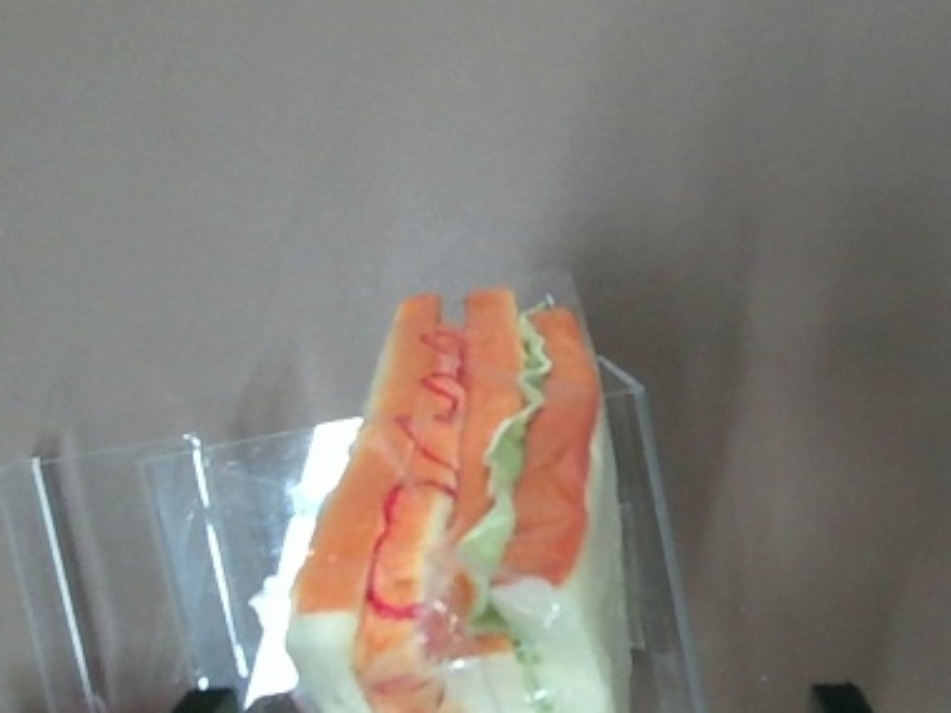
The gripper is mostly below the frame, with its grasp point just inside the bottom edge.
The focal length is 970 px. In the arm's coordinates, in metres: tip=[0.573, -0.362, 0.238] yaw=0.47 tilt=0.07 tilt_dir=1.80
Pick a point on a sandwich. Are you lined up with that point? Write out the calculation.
Sandwich: pixel (457, 566)
Spot straight below the gripper: (537, 672)
Error right in the image ≈ -0.012 m
Error up in the image ≈ 0.020 m
Image right, in the arm's axes = (cos(yaw), sin(yaw)) = (cos(0.47), sin(0.47)) = (0.892, 0.453)
Image up, in the arm's axes = (-sin(yaw), cos(yaw)) = (-0.453, 0.892)
Move = error right · image right + error up · image up = -0.012 · (0.892, 0.453) + 0.020 · (-0.453, 0.892) = (-0.020, 0.012) m
New position = tip + move = (0.573, -0.362) + (-0.020, 0.012) = (0.553, -0.350) m
Length of the move = √((-0.020)² + 0.012²) = 0.023 m
Lined up (within 0.02 m)? 0.023 ≥ 0.02, so no
